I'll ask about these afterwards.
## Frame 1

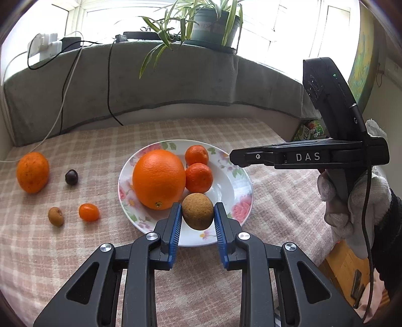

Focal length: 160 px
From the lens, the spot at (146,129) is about 33 cm away.
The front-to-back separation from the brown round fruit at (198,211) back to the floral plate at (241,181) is 11 cm.
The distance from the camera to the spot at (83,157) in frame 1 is 23 cm.
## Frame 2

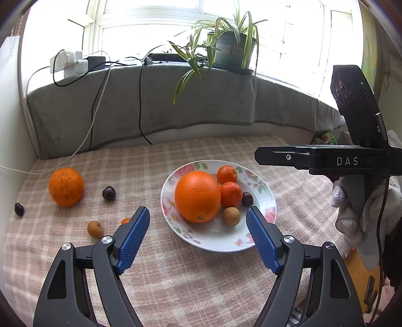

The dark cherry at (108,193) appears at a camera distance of 22 cm.
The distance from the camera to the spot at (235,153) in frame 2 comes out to 38 cm.
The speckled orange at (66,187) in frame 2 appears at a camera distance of 18 cm.
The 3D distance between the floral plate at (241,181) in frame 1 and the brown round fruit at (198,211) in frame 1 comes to 13 cm.
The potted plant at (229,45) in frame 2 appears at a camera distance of 31 cm.
